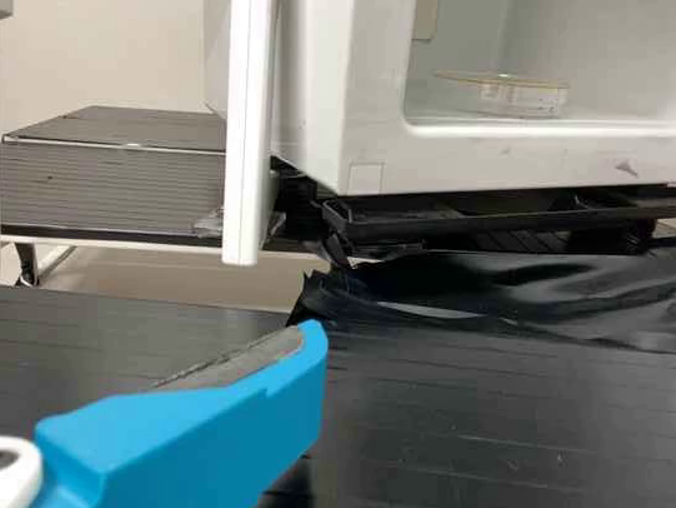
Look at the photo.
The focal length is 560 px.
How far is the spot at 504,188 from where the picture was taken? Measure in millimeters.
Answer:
approx. 337 mm
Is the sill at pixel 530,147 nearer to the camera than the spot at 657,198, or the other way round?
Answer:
the sill at pixel 530,147
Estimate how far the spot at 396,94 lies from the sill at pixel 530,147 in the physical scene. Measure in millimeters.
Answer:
approx. 100 mm
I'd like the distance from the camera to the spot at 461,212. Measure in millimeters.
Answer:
approx. 331 mm
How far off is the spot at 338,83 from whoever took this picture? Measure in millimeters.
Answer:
approx. 271 mm
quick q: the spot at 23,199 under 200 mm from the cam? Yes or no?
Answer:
no
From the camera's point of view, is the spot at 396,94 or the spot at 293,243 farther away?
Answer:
the spot at 293,243
